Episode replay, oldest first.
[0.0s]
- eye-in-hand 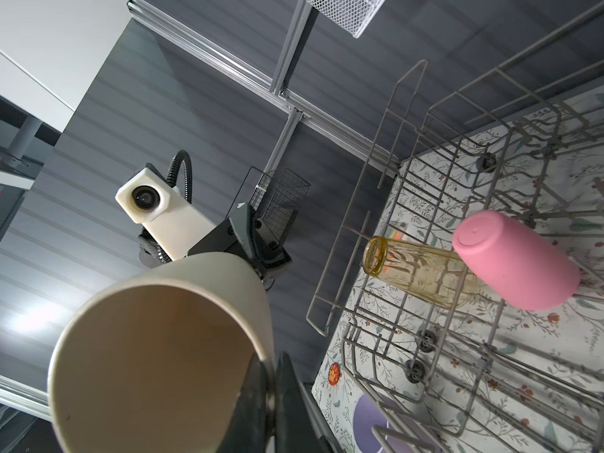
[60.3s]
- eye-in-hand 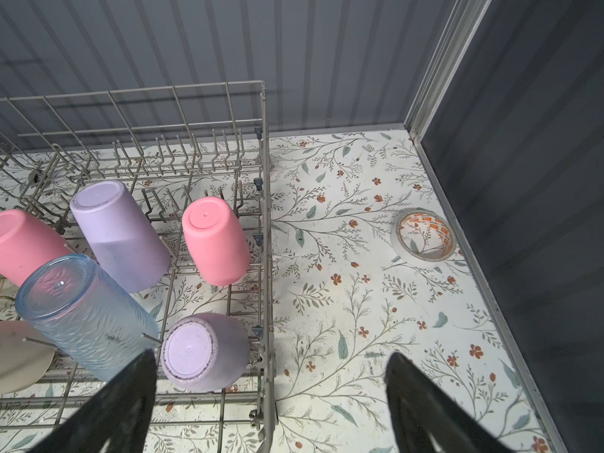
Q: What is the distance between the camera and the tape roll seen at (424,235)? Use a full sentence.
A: The depth of the tape roll seen at (424,235) is 0.459m.
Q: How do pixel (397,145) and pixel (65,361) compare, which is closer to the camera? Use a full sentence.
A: Looking at pixel (397,145) and pixel (65,361), the camera sits closer to pixel (65,361).
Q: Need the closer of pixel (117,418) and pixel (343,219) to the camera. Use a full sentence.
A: The nearer to the camera, of pixel (117,418) and pixel (343,219), is pixel (117,418).
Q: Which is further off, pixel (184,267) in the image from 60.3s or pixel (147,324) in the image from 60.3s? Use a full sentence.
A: Comparing pixel (147,324) in the image from 60.3s and pixel (184,267) in the image from 60.3s, the more distant object is pixel (184,267) in the image from 60.3s.
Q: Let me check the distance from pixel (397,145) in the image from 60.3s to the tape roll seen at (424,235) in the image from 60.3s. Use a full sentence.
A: The distance from pixel (397,145) in the image from 60.3s to the tape roll seen at (424,235) in the image from 60.3s is 0.211m.
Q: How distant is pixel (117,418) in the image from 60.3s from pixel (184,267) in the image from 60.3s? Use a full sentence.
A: The estimated distance from pixel (117,418) in the image from 60.3s to pixel (184,267) in the image from 60.3s is 0.373m.
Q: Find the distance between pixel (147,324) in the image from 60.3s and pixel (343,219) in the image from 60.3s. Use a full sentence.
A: Pixel (343,219) in the image from 60.3s lies at a distance from pixel (147,324) in the image from 60.3s of about 0.341m.
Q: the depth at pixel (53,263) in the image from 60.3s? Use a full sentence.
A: Relative to the camera, pixel (53,263) in the image from 60.3s sits at a depth of 0.219m.
